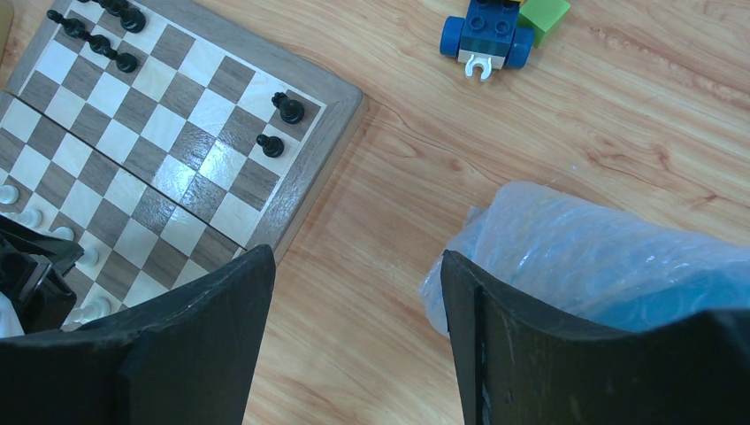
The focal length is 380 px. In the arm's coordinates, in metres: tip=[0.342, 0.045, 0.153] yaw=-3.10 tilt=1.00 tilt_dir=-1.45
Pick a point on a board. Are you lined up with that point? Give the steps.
Board: pixel (172, 119)
Where the gripper would land if lowered straight down: (389, 255)
Offset right in the image ≈ -0.169 m
Offset up in the image ≈ 0.108 m
Image right, in the arm's axes = (cos(yaw), sin(yaw)) = (cos(-3.10), sin(-3.10)) = (-0.999, -0.042)
Image up, in the arm's axes = (-sin(yaw), cos(yaw)) = (0.042, -0.999)
Move = offset right × image right + offset up × image up = -0.169 × (-0.999, -0.042) + 0.108 × (0.042, -0.999) = (0.173, -0.101) m
Goal = tip + move = (0.342, 0.045) + (0.173, -0.101) = (0.515, -0.056) m
Distance to move = √(0.173² + (-0.101)²) = 0.200 m
Lined up (within 0.02 m)? 0.200 ≥ 0.02, so no
